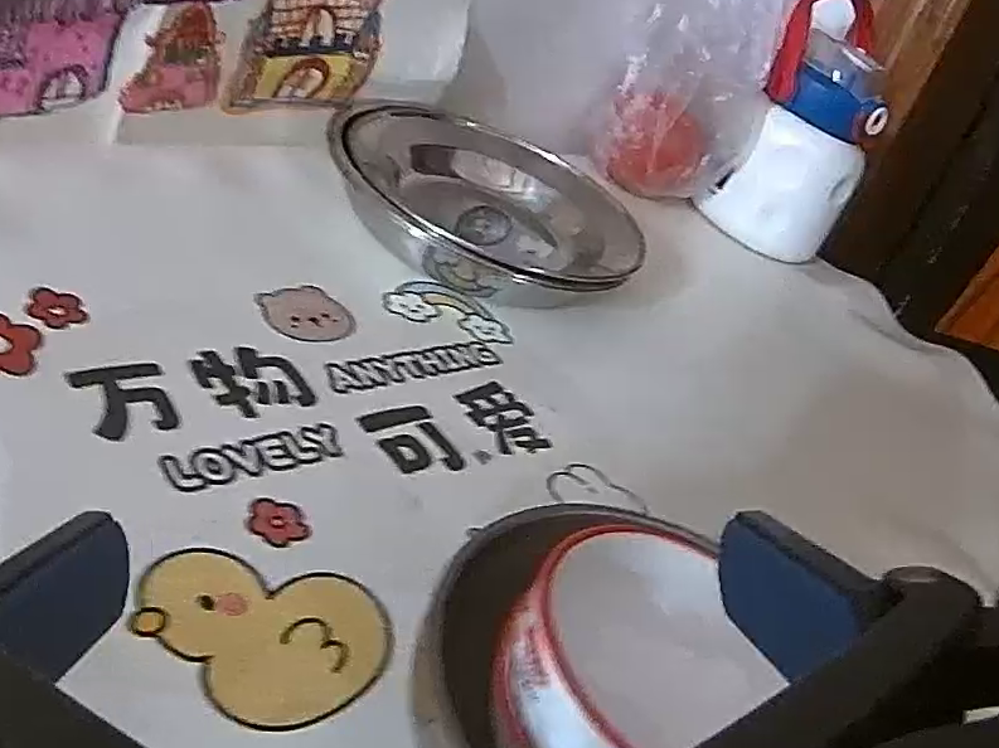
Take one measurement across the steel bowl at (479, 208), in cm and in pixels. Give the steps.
Physical size ~ 15.5 cm
Edges: (330, 149), (631, 276)
Size in the image = sqrt((631 - 330)**2 + (276 - 149)**2) = 327 px
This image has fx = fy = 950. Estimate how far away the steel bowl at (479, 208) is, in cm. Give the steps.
Distance from the camera = focal length * physical size / size in the image = 950 * 15.5 / 327 = 45.0 cm
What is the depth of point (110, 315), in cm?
32.1
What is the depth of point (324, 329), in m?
0.368
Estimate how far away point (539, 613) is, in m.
0.194
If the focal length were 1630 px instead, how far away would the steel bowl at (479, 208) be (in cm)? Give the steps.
Distance from the camera = focal length * physical size / size in the image = 1630 * 15.5 / 327 = 77.3 cm
